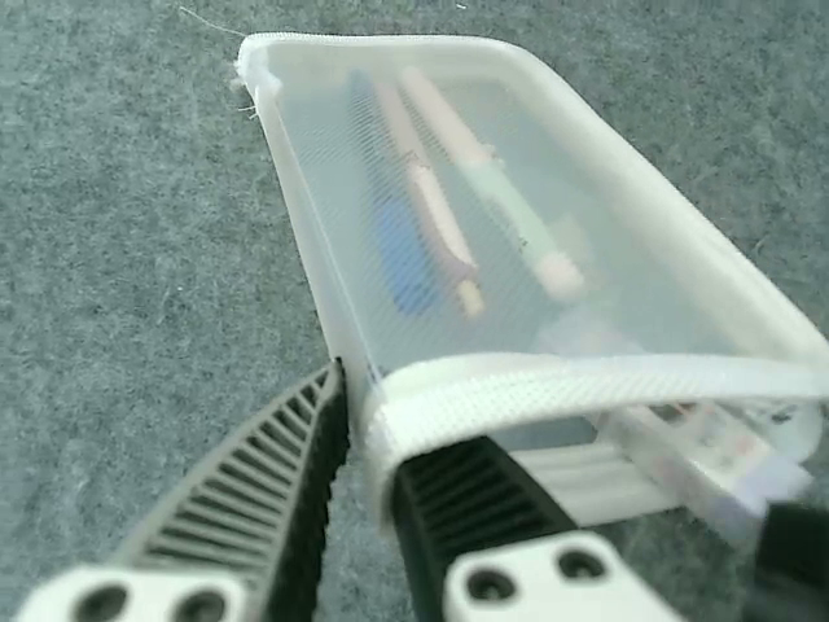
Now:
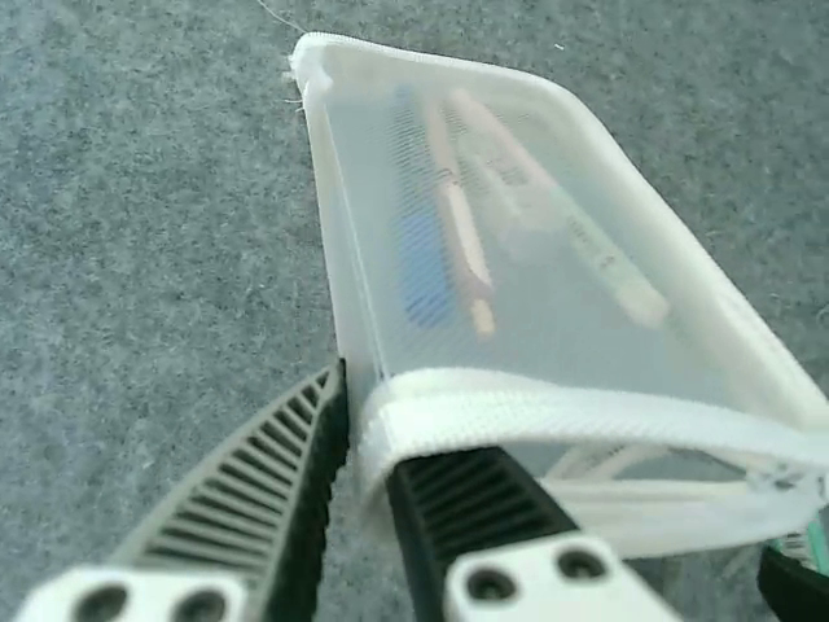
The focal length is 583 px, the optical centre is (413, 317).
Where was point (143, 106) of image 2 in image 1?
[34, 119]
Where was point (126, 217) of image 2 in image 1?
[31, 235]
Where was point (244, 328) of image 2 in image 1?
[167, 334]
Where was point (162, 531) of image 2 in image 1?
on the gripper
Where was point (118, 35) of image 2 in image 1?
[2, 51]
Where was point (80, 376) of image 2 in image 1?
[4, 403]
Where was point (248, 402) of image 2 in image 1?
[180, 408]
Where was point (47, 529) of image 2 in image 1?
out of view
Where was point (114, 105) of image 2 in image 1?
[4, 122]
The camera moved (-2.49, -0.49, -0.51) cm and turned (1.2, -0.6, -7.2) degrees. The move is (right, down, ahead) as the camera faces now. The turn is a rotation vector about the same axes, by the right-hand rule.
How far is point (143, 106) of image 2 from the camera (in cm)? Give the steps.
Same point in image 1: (34, 119)
Lens distortion: small
Without the rotation = (34, 119) rotated by (-1.2, 0.6, 7.2) degrees = (72, 89)
Shift in x = 72 − 143 = -71 px
Pixels from centre = 72 − 413 = -341 px
Depth = (focal length × move right − pixels from centre × move ahead) ÷ shift = (583 × (-2.49) − (-341) × (-0.51)) ÷ (-71) = (-1451.67 − 173.91) ÷ (-71) = -1625.58 ÷ (-71) = 22.9 cm
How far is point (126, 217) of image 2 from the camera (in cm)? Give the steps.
Same point in image 1: (31, 235)
Lens distortion: small
Without the rotation = (31, 235) rotated by (-1.2, 0.6, 7.2) degrees = (53, 202)
Shift in x = 53 − 126 = -73 px
Pixels from centre = 53 − 413 = -360 px
Depth = (focal length × move right − pixels from centre × move ahead) ÷ shift = (583 × (-2.49) − (-360) × (-0.51)) ÷ (-73) = (-1451.67 − 183.6) ÷ (-73) = -1635.27 ÷ (-73) = 22.4 cm
